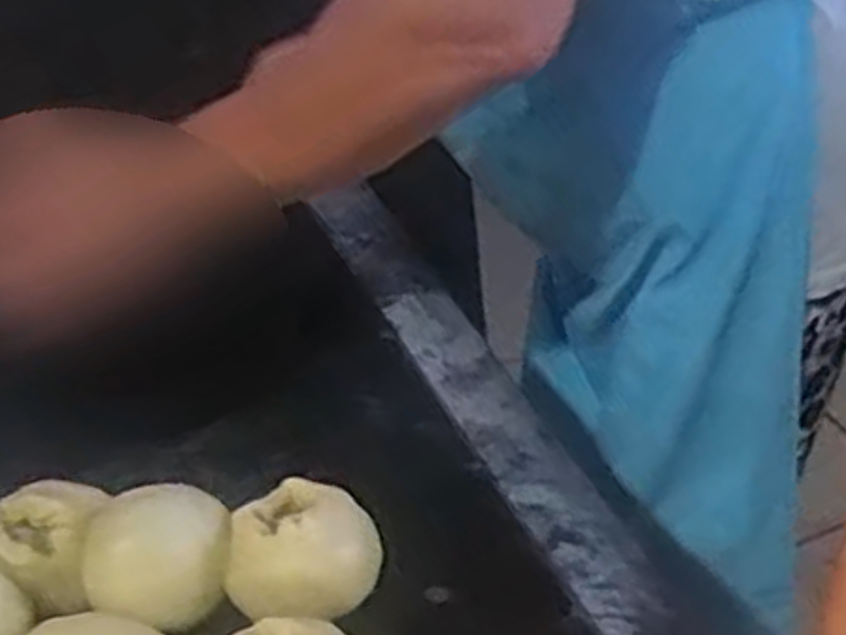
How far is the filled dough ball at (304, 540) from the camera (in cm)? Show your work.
Endpoints: (227, 552), (384, 552)
True size ≈ 8.2 cm
Size in pixels = 384 - 227 = 157 px
Focal length ≈ 1180 px
Distance = focal length * true size / size in pixels = 1180 * 8.2 / 157 = 61.6 cm
